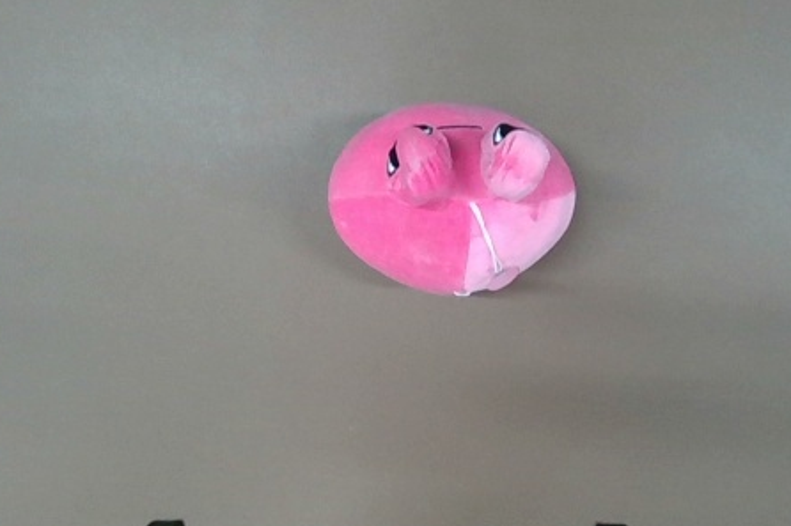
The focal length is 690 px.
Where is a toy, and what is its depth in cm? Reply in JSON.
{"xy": [453, 195], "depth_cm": 46.8}
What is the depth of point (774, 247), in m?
0.61
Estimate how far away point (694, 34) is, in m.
0.58
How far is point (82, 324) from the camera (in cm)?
63.6
